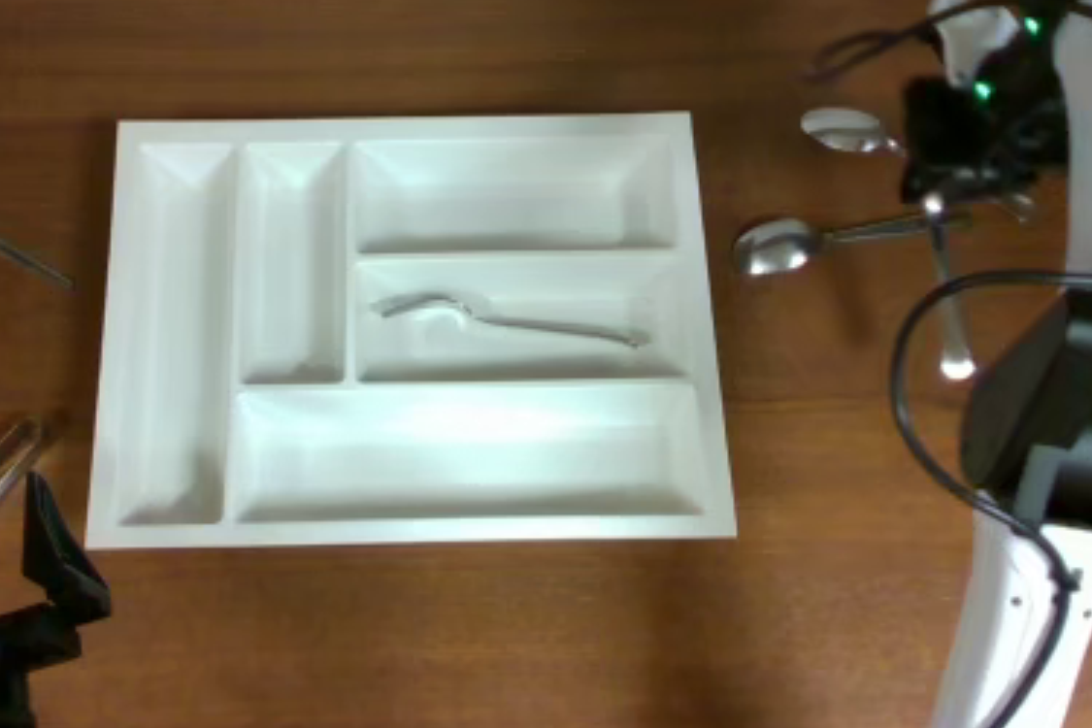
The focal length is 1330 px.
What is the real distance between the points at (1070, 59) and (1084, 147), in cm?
5.5
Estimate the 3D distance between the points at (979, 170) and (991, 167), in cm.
0.8
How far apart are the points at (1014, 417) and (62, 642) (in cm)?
49.3
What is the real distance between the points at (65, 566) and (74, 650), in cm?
6.1
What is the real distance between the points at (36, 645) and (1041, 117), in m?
0.645
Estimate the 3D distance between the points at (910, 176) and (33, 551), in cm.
61.8
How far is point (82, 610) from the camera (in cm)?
73.7
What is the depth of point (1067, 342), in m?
0.572
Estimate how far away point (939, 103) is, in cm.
83.2
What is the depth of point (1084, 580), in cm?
63.3
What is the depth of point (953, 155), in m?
0.819
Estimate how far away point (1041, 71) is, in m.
0.739
